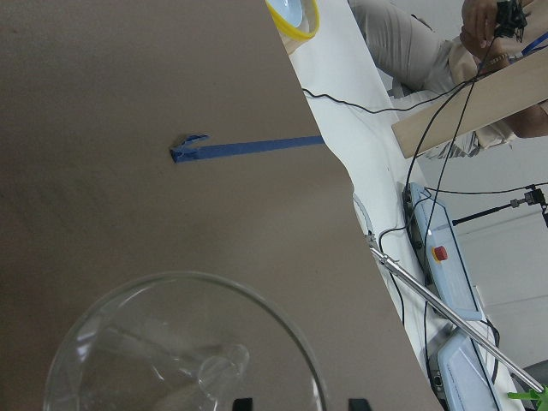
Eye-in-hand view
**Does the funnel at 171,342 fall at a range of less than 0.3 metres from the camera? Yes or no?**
Yes.

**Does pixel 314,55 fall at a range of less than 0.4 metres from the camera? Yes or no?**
No.

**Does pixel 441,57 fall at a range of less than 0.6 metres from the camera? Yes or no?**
No.

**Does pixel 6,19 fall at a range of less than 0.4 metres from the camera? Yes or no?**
Yes.

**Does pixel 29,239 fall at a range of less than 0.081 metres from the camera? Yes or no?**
No.

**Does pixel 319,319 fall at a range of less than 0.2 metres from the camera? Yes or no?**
No.

